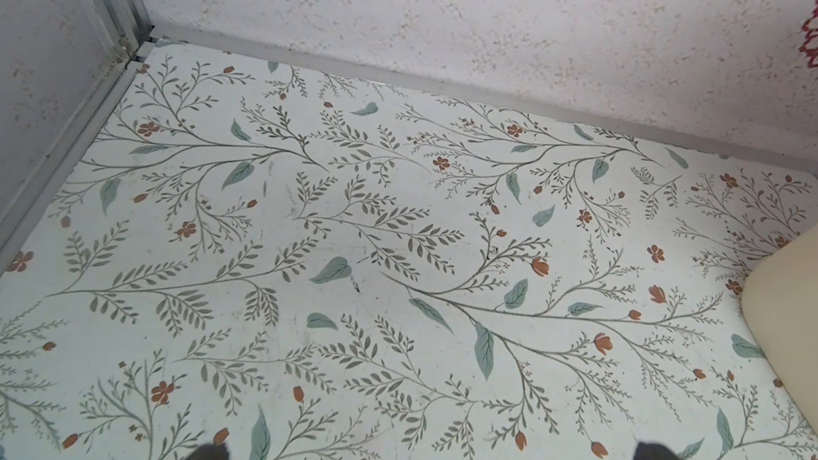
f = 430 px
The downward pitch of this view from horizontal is 58 degrees.
